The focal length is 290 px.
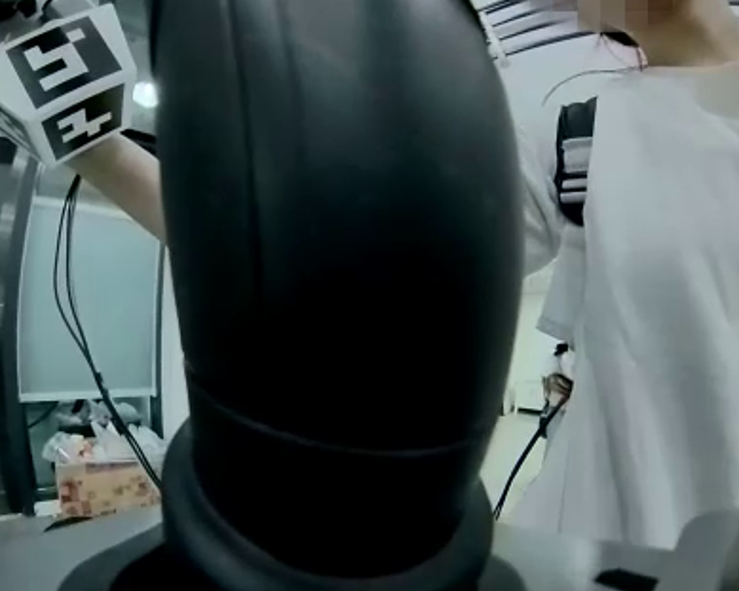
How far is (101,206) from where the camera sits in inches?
56.12

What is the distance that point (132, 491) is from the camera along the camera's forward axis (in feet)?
2.955

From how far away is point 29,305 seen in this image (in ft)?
3.067

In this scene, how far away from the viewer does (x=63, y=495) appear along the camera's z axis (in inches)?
24.65

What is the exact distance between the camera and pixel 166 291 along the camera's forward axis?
1.645 metres

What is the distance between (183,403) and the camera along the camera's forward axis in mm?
1537

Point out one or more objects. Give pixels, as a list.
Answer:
- black curved pipe [318,221]
